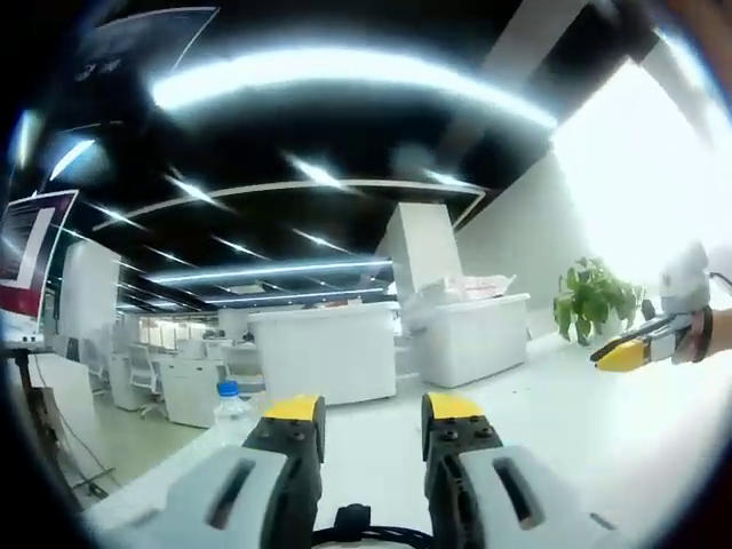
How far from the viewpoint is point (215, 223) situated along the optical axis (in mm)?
3123

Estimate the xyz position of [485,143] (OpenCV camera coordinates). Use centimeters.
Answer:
(128.8, -157.5, 228.4)

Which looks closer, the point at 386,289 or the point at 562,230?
the point at 562,230

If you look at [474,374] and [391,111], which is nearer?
[474,374]

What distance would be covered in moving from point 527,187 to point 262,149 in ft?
10.591

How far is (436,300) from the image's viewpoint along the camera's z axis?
2.335ft

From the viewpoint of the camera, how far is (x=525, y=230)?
105.94 inches

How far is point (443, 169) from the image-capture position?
275.9 centimetres

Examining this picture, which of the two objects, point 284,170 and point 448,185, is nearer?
point 284,170

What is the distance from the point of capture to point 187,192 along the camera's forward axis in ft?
7.256

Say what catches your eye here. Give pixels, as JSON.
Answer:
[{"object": "clear plastic bottle", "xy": [233, 406]}]

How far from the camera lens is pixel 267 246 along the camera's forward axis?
4.019 m

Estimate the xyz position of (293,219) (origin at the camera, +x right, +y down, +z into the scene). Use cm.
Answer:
(-123.5, -90.4, 344.3)

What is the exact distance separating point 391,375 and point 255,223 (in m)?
3.525

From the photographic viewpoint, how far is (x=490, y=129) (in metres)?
2.075

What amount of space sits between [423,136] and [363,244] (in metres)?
2.492

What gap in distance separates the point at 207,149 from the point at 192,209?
1244 millimetres

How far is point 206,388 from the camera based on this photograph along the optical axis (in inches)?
72.04
